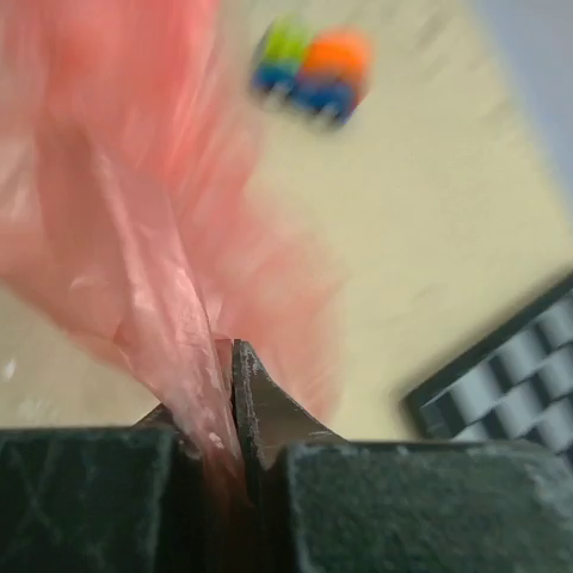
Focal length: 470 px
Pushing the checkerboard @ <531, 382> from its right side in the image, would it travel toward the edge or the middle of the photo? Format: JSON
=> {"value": "the middle"}
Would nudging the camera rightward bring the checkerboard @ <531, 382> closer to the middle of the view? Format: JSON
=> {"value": "yes"}
